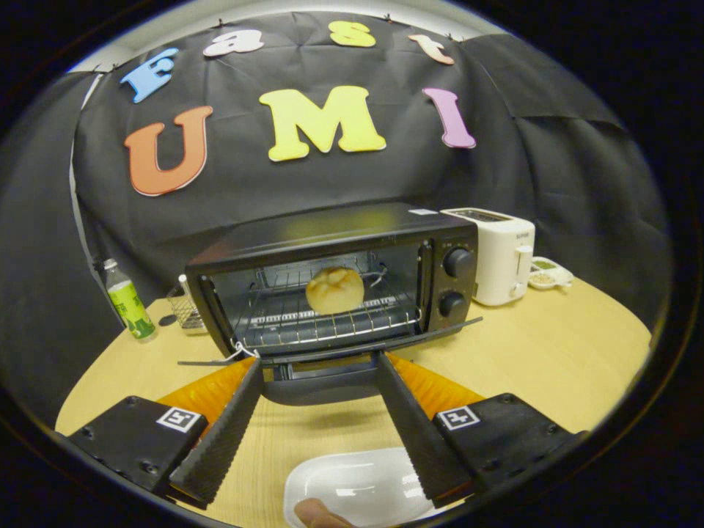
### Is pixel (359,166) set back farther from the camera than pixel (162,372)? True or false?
True

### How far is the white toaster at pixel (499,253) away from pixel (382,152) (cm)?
48.7

